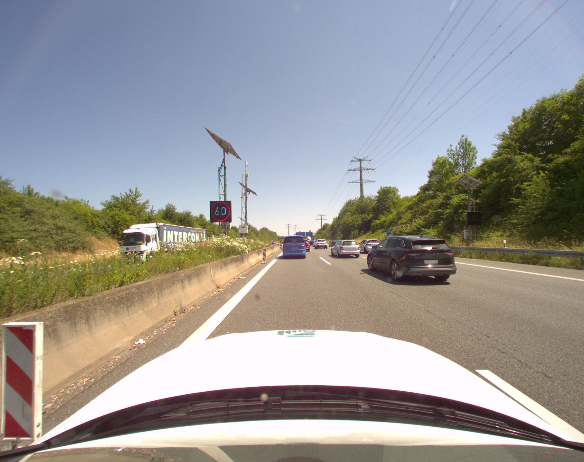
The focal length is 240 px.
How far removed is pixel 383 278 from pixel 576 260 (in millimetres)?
10281

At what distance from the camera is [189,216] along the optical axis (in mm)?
64354

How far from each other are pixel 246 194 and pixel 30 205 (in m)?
24.9

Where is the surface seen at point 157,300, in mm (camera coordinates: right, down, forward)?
(-2545, 1294, 4541)

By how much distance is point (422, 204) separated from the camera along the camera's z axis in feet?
116

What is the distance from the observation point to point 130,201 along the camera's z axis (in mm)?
45079

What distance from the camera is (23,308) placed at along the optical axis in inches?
111

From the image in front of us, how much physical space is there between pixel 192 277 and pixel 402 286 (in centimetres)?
617

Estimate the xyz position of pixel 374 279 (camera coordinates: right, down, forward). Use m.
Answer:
(3.00, 1.75, 8.67)

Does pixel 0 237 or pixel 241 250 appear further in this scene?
pixel 0 237

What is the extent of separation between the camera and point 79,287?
3602 millimetres

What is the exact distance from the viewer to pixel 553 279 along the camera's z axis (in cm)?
821

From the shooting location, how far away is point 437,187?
125 feet

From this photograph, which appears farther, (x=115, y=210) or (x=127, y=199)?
(x=127, y=199)

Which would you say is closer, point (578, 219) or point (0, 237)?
point (578, 219)

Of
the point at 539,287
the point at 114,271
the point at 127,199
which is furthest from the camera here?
the point at 127,199

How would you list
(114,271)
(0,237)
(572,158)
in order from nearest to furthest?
(114,271) < (572,158) < (0,237)

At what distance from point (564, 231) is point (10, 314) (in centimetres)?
2391

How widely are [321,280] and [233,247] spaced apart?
461cm

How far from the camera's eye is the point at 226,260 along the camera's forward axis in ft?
30.8

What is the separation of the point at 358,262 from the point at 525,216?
12.2 metres

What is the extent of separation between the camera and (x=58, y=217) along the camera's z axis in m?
28.3

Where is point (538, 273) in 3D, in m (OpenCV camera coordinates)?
(9.87, 1.67, 9.54)
